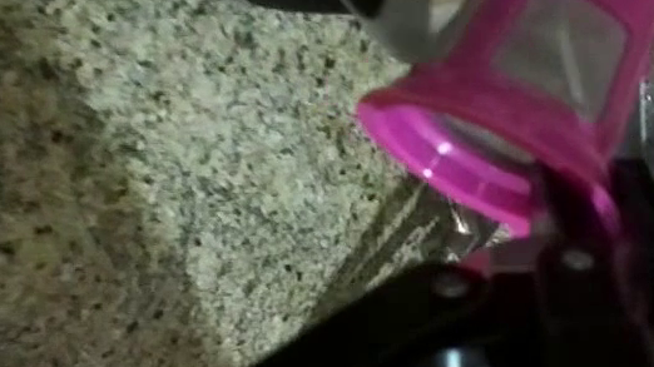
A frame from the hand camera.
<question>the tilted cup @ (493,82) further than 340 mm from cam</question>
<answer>No</answer>
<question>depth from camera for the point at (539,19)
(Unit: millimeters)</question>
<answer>161</answer>
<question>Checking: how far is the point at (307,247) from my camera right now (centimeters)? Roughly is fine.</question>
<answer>77</answer>
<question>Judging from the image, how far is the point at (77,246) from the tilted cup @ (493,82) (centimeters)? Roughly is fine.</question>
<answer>48</answer>
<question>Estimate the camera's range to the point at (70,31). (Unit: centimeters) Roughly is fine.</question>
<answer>54</answer>
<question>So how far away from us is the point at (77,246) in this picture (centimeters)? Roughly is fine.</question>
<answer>59</answer>
